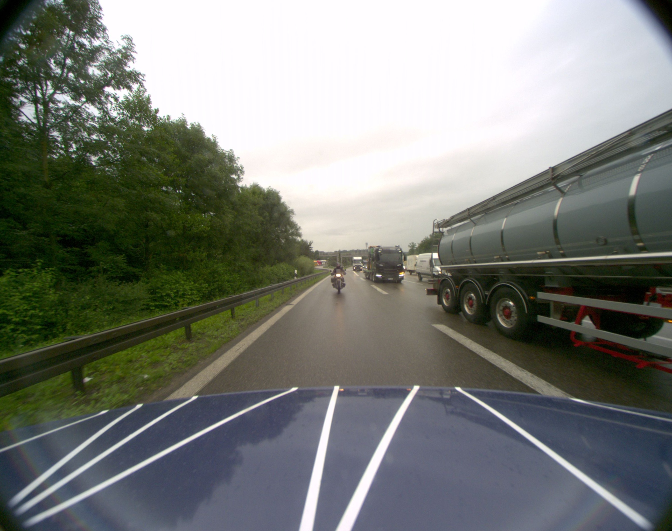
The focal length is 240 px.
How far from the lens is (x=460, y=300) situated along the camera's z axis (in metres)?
6.48

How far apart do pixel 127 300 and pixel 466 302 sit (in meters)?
11.4

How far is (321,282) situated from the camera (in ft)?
75.9

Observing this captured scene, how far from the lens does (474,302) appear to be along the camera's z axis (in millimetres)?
5890

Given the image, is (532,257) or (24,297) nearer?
(532,257)

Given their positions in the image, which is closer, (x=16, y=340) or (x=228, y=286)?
(x=16, y=340)

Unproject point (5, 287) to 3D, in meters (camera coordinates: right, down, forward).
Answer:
(-7.96, 0.47, 5.67)

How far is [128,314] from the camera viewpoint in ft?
28.1

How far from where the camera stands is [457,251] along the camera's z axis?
7.15 metres

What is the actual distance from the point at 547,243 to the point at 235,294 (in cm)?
1733

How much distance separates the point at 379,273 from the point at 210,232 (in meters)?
13.2

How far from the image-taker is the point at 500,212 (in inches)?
228

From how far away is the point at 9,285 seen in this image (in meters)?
6.10

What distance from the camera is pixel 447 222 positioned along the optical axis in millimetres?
7691

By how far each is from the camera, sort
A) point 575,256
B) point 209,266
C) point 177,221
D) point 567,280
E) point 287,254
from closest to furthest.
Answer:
point 575,256
point 567,280
point 177,221
point 209,266
point 287,254

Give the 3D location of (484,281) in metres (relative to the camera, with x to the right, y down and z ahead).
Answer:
(4.31, 0.40, 6.89)

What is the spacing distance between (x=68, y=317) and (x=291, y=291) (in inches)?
361

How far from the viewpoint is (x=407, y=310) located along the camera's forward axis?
27.6 feet

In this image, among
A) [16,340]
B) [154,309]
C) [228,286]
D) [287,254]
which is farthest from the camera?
[287,254]

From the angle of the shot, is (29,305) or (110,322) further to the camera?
(110,322)

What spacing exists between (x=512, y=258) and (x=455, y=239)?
2.61 meters

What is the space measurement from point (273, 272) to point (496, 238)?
27441mm

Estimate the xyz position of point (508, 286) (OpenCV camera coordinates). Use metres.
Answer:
(4.10, 0.44, 5.66)
